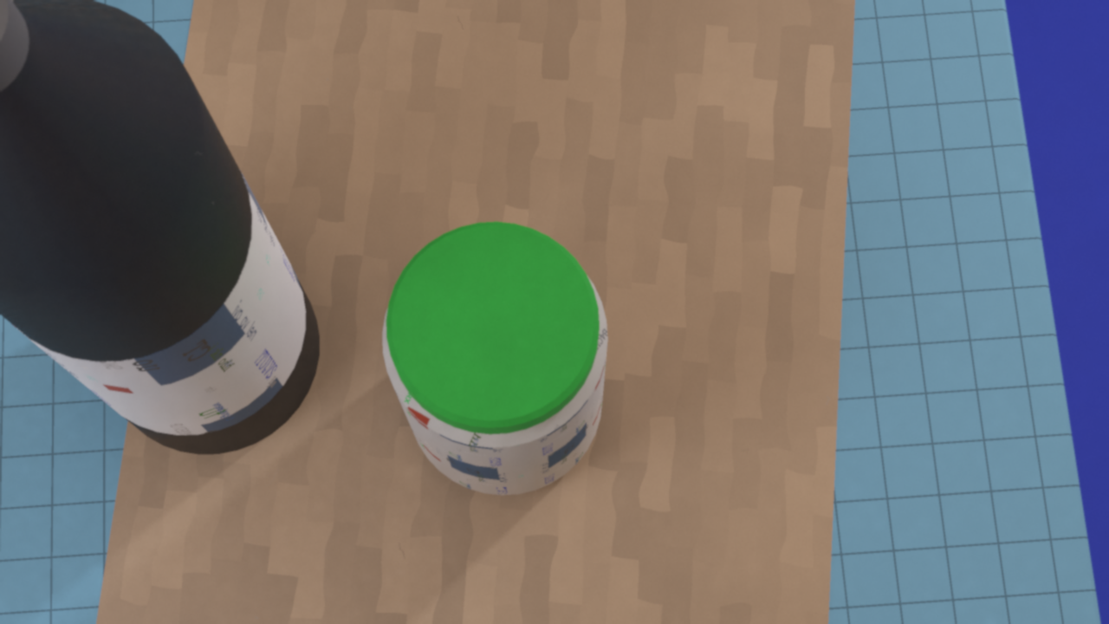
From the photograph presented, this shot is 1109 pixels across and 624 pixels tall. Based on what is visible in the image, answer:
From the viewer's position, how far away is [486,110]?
0.723 metres

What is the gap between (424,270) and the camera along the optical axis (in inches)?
22.61

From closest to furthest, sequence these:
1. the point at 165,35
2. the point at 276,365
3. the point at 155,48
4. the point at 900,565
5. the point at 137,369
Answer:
the point at 155,48
the point at 137,369
the point at 276,365
the point at 900,565
the point at 165,35

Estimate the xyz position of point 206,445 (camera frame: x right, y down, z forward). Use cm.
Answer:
(-13.7, 5.3, 66.7)

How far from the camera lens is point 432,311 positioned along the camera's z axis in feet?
1.872

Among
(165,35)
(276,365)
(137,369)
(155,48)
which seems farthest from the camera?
(165,35)

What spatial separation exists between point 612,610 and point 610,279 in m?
0.135

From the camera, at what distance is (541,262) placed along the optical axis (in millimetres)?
575

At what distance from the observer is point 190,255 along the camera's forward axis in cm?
49.1

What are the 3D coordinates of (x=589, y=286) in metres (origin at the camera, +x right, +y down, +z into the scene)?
(0.012, -0.009, 0.573)

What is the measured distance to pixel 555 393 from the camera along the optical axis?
0.563 m

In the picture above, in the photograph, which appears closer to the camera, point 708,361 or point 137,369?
point 137,369

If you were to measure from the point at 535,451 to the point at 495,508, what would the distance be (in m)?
0.085

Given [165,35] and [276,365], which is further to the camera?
[165,35]

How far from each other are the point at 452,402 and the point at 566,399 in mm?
38

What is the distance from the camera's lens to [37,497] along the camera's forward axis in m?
0.680

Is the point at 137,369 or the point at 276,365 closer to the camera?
the point at 137,369

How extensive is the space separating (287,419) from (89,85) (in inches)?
10.65

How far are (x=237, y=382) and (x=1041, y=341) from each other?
12.78 inches

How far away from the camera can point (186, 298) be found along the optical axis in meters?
0.511

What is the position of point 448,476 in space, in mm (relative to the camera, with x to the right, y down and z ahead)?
(-42, 65, 670)

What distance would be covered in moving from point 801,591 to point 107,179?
13.42 inches

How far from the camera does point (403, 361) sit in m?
0.566
